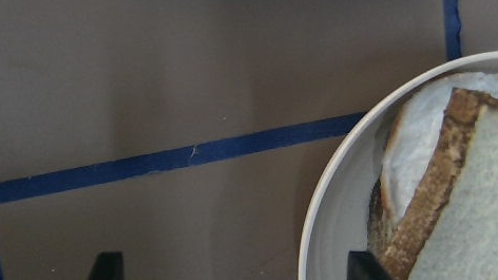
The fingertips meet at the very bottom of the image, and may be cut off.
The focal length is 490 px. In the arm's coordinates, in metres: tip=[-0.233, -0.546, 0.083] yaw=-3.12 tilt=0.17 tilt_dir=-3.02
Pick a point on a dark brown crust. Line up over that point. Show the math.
Dark brown crust: pixel (429, 200)
Spot straight below the gripper: (195, 204)
Error right in the picture ≈ 0.090 m
Error up in the picture ≈ 0.010 m
Picture right, in the arm's axes = (cos(yaw), sin(yaw)) = (cos(-3.12), sin(-3.12)) = (-1.000, -0.022)
Picture up, in the arm's axes = (-sin(yaw), cos(yaw)) = (0.022, -1.000)
Move = error right * picture right + error up * picture up = 0.090 * (-1.000, -0.022) + 0.010 * (0.022, -1.000) = (-0.090, -0.012) m
New position = tip + move = (-0.233, -0.546) + (-0.090, -0.012) = (-0.323, -0.558) m
Distance to move = sqrt((-0.090)^2 + (-0.012)^2) = 0.091 m
Lined up to begin with (within 0.02 m)? 0.091 >= 0.02, so no
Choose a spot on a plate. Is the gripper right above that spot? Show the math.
Plate: pixel (333, 231)
Spot straight below the gripper: (195, 204)
Error right in the picture ≈ 0.065 m
Error up in the picture ≈ -0.014 m
Picture right, in the arm's axes = (cos(yaw), sin(yaw)) = (cos(-3.12), sin(-3.12)) = (-1.000, -0.022)
Picture up, in the arm's axes = (-sin(yaw), cos(yaw)) = (0.022, -1.000)
Move = error right * picture right + error up * picture up = 0.065 * (-1.000, -0.022) + (-0.014) * (0.022, -1.000) = (-0.065, 0.013) m
New position = tip + move = (-0.233, -0.546) + (-0.065, 0.013) = (-0.298, -0.533) m
Distance to move = sqrt((-0.065)^2 + 0.013^2) = 0.066 m
Lined up (within 0.02 m)? 0.066 >= 0.02, so no
